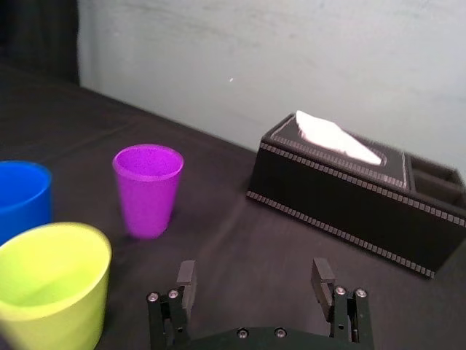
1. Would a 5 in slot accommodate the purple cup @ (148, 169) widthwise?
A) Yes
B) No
A
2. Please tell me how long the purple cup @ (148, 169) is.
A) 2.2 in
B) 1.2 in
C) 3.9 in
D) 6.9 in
C
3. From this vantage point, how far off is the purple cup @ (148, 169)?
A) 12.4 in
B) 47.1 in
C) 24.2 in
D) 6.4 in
A
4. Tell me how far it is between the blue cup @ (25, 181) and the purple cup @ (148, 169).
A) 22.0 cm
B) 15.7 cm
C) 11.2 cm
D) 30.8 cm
C
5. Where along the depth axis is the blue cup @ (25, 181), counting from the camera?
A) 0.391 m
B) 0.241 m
B
